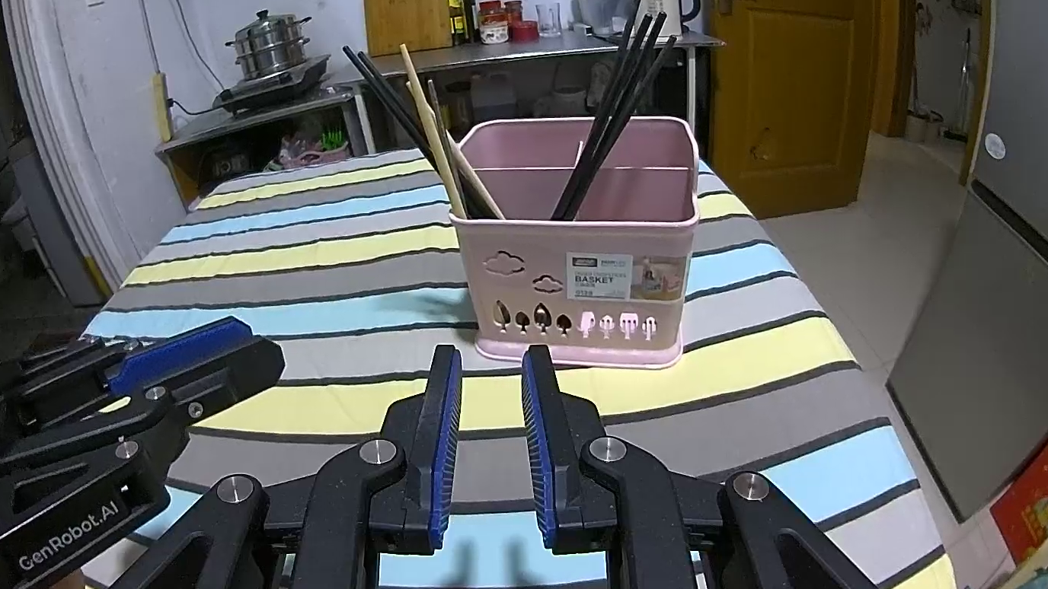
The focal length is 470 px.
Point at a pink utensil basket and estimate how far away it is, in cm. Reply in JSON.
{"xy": [579, 277], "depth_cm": 27.2}
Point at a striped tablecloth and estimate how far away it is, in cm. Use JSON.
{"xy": [324, 250], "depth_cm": 48.4}
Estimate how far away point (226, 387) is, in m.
0.126
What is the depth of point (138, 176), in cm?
119.2
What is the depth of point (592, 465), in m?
0.075
